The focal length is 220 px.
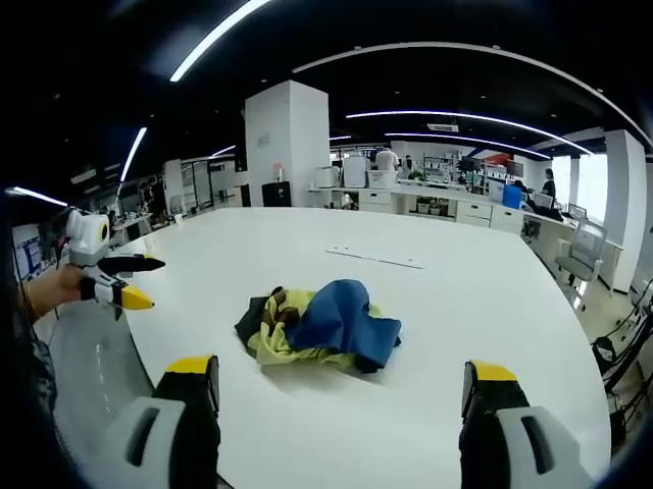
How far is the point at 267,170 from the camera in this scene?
283.3 cm

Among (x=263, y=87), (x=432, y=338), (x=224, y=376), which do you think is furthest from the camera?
(x=263, y=87)

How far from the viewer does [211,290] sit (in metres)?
0.456

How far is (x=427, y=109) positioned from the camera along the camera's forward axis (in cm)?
360.2

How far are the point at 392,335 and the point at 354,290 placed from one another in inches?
3.41

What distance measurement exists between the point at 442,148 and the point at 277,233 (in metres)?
6.832

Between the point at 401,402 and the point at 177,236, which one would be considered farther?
the point at 177,236

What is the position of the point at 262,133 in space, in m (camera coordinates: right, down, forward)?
(-1.115, -1.910, 2.659)

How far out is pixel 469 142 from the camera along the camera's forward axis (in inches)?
197.64

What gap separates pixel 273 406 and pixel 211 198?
681.3 centimetres

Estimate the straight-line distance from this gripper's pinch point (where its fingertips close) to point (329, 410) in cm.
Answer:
14.3

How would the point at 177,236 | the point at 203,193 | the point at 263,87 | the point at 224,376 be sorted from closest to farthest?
the point at 224,376 → the point at 177,236 → the point at 263,87 → the point at 203,193

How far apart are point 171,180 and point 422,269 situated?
6.609 m

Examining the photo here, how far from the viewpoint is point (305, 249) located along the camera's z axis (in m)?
0.684

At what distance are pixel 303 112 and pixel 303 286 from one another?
308.0 centimetres

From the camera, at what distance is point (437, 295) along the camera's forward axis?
1.359 ft

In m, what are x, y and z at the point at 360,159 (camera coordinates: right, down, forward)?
(0.273, -1.211, 2.329)

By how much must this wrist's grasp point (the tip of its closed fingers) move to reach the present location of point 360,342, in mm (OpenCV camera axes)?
(19, 50, 136)

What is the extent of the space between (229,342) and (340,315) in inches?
7.61

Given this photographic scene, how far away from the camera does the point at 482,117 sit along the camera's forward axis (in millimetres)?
3182

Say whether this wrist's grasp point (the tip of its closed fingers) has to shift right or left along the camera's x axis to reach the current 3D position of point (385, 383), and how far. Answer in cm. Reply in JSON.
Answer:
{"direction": "right", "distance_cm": 4.9}

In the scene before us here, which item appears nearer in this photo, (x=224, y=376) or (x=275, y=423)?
(x=275, y=423)

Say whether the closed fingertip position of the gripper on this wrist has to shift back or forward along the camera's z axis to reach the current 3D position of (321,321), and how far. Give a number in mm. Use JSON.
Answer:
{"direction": "forward", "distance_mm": 131}

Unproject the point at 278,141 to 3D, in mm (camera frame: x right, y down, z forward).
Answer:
(-835, -1697, 2597)

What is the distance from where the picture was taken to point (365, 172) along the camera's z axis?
2.383 meters

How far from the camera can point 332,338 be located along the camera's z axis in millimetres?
251

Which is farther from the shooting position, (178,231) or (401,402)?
(178,231)
